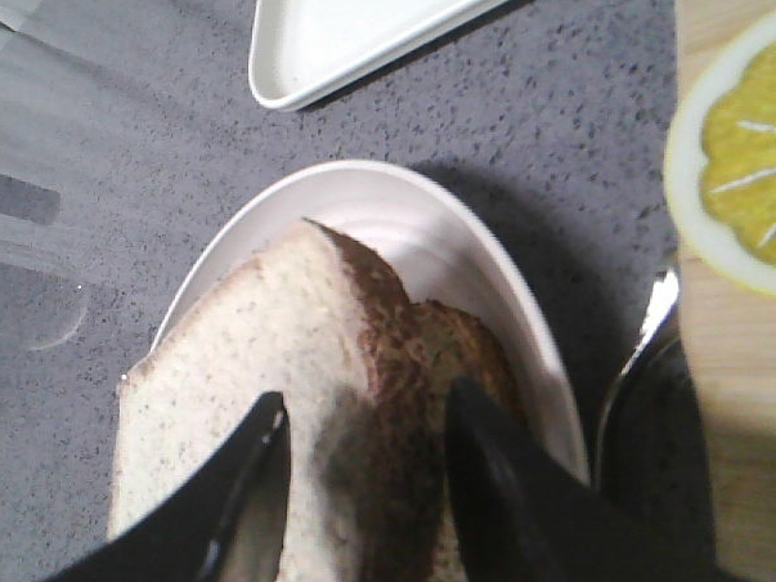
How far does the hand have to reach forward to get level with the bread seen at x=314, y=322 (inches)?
0.7

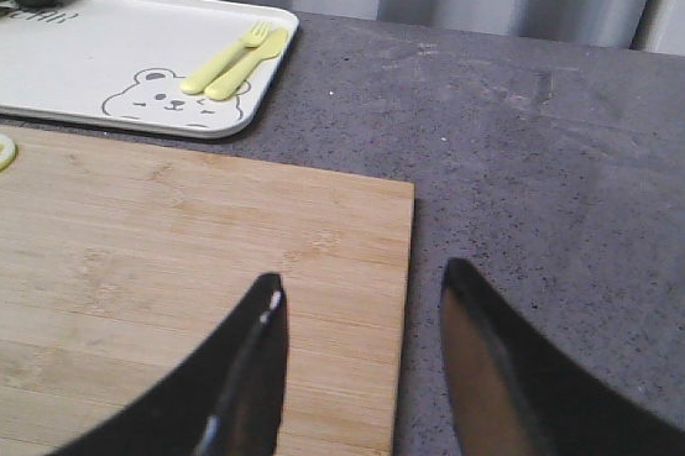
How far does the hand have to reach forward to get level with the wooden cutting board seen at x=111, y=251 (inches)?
8.2

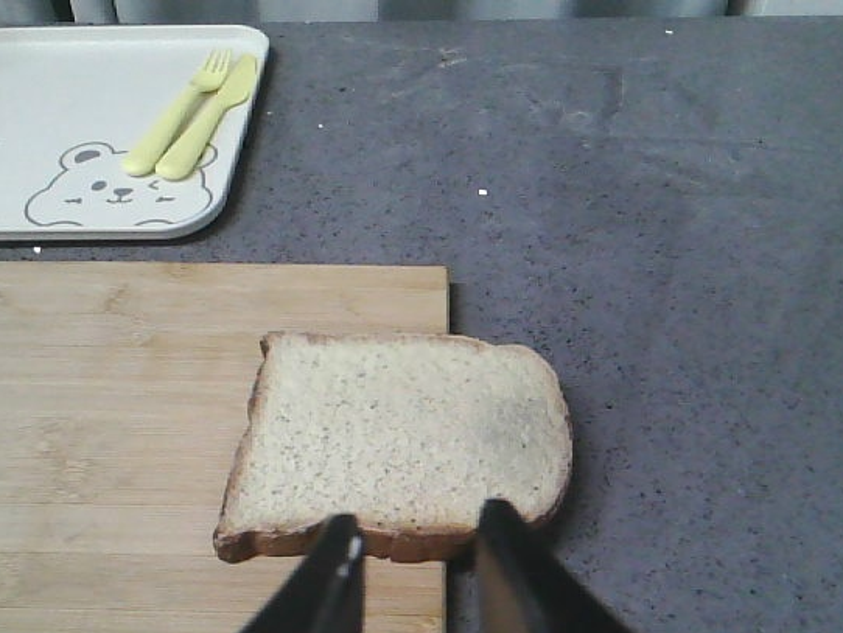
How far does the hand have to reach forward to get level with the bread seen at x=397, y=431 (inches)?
7.5

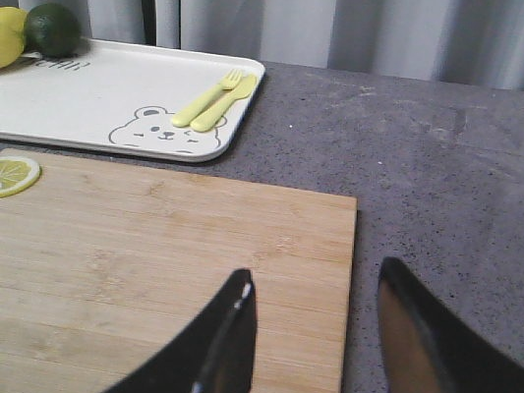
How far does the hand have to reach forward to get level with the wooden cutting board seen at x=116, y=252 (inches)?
8.2

